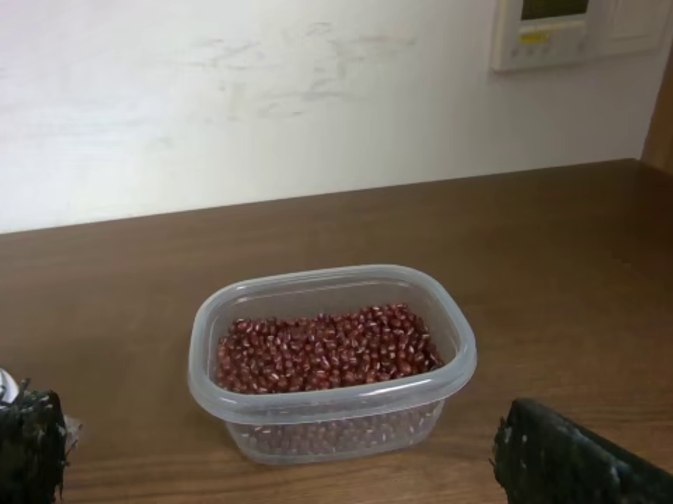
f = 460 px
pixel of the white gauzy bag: Can't see any white gauzy bag.
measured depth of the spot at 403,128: 0.617 m.
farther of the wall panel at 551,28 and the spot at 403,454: The wall panel at 551,28.
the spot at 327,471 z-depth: 0.271 m.
